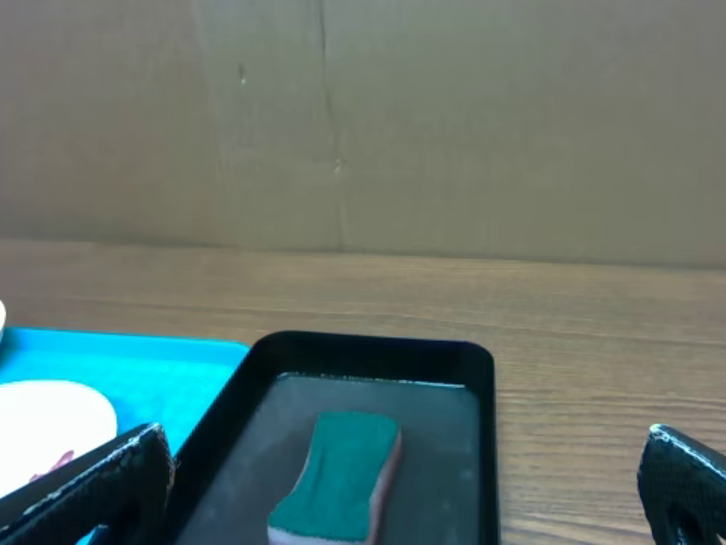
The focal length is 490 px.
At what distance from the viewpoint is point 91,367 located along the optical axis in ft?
1.47

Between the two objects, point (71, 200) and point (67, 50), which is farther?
point (71, 200)

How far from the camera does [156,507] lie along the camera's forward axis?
0.09 meters

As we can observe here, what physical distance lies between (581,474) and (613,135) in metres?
0.38

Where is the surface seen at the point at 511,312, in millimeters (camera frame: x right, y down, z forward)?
(154, 41, 495)

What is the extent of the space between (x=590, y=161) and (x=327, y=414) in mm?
409

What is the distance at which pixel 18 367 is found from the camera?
0.45 meters

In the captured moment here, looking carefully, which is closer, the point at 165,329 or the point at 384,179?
the point at 165,329

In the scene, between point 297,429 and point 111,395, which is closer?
point 297,429

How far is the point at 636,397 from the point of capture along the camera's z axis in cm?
36.6

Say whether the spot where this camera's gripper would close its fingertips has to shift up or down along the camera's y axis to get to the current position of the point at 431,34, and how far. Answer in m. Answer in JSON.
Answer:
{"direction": "up", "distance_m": 0.289}

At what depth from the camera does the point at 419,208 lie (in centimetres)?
60.8

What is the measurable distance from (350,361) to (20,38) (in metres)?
0.59

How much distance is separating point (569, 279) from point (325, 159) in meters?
0.33

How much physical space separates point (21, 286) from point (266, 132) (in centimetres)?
34.5

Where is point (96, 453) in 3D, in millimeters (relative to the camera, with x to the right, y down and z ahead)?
(-42, 29, 82)

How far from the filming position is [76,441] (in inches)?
14.01

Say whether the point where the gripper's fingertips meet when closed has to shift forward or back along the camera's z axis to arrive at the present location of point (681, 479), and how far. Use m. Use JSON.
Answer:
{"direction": "back", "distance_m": 0.018}

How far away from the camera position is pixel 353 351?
1.312 feet

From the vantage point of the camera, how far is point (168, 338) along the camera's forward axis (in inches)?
18.02

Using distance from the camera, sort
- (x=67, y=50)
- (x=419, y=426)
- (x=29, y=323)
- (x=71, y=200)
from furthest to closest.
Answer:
(x=71, y=200) > (x=67, y=50) > (x=29, y=323) > (x=419, y=426)

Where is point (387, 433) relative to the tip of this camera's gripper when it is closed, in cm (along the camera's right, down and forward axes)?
(0.9, 6.8, 21.8)

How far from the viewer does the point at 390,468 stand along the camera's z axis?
0.988 feet

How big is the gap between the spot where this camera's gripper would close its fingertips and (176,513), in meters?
0.25

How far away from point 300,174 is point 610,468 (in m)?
0.47

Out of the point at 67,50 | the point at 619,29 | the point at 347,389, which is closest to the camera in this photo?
the point at 347,389

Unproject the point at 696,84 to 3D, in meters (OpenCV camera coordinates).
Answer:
(0.343, -0.194, 0.473)
